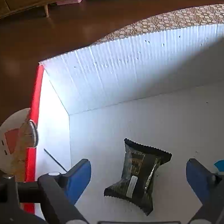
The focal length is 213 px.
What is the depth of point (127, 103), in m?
0.315
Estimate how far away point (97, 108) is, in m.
0.314
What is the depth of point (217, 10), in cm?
47.0
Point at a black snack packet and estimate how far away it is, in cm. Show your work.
Position in the image: (138, 175)
Edge pixels: (128, 201), (149, 146)
Size in pixels = sqrt((149 - 128)^2 + (201 - 146)^2) = 59 px
Real size ≈ 6.6 cm
Depth = focal length * real size / size in pixels = 213 * 6.6 / 59 = 23.8 cm
